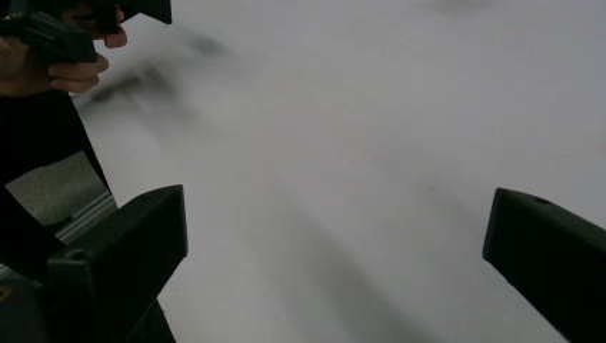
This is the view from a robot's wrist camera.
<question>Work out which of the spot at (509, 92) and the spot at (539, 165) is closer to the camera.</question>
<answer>the spot at (539, 165)</answer>
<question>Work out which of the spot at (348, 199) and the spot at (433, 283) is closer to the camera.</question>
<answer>the spot at (433, 283)</answer>
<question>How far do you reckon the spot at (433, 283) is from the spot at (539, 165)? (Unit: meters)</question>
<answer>approx. 0.091 m</answer>
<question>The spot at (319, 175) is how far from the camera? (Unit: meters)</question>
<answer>approx. 0.211 m</answer>
